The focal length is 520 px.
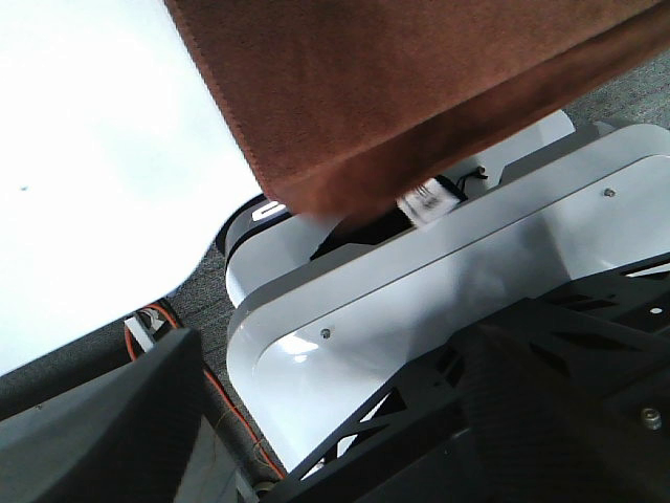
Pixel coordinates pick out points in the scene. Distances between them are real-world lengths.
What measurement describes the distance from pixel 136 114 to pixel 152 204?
0.040 m

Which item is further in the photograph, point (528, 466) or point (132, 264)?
point (132, 264)

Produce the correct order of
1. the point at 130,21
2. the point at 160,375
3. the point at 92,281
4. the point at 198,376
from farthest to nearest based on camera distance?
the point at 92,281 → the point at 130,21 → the point at 198,376 → the point at 160,375

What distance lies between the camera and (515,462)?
95 mm

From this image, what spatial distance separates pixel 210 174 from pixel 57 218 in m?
0.069

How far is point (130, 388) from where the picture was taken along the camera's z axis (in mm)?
88

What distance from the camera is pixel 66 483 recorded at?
62 mm

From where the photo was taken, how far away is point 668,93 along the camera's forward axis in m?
1.188

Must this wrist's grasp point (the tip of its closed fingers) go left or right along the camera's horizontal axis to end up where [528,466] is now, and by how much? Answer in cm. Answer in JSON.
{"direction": "right", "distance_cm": 3.4}

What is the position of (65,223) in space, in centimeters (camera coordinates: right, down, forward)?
(-11.8, -0.2, 23.0)

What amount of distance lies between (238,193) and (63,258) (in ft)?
0.272

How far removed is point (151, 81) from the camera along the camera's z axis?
21.7 centimetres

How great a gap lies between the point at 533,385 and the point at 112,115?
7.70 inches

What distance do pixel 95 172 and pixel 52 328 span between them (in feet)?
0.261

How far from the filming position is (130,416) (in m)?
0.081

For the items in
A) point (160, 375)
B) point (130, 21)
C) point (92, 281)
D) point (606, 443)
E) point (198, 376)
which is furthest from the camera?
point (92, 281)

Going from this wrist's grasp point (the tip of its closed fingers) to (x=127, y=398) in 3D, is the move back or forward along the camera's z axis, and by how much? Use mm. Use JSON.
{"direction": "back", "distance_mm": 35}

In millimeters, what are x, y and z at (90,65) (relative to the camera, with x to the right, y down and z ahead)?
(-98, -66, 211)

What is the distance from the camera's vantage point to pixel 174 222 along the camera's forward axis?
9.42 inches

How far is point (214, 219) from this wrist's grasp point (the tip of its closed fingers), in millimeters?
139

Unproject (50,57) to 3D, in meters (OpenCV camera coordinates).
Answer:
(-0.112, -0.068, 0.207)

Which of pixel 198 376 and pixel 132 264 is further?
pixel 132 264

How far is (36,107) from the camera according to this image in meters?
0.212

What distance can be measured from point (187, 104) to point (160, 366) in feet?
0.500

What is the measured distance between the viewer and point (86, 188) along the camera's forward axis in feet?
0.743

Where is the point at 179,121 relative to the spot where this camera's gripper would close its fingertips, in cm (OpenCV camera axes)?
(-6.6, -7.8, 10.4)
